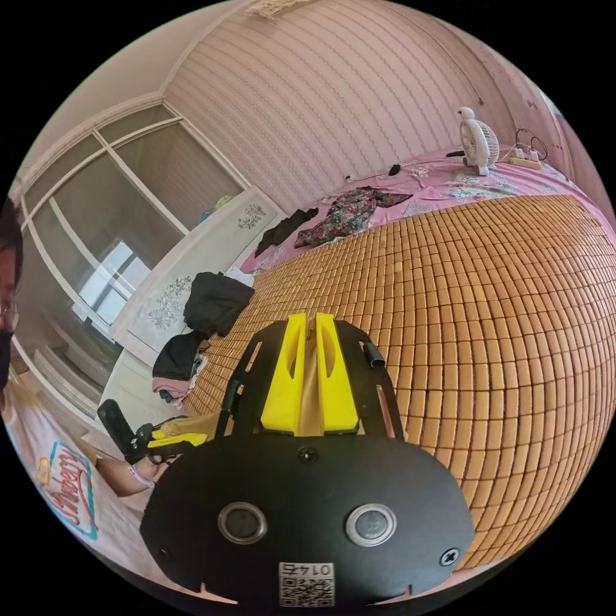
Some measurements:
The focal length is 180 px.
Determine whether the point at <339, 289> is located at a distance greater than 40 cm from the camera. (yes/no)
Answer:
yes
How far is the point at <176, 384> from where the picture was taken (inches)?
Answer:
23.8 in
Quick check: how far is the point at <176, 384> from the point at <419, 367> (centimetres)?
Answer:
84.3 cm
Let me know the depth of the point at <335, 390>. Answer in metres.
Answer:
0.069 m
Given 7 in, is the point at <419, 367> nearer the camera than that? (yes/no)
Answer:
no
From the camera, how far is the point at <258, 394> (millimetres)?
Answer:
67 mm
